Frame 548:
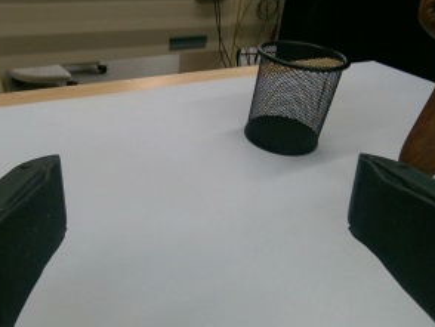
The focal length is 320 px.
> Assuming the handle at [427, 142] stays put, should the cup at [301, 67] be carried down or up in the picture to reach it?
Down.
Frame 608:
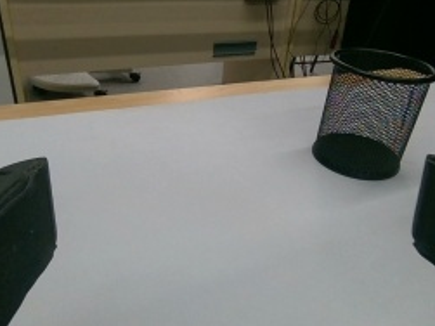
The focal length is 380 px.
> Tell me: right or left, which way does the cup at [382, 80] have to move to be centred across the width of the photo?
Left.
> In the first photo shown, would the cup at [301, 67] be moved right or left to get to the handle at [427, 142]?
Right.
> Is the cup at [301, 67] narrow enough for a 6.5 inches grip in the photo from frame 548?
Yes.
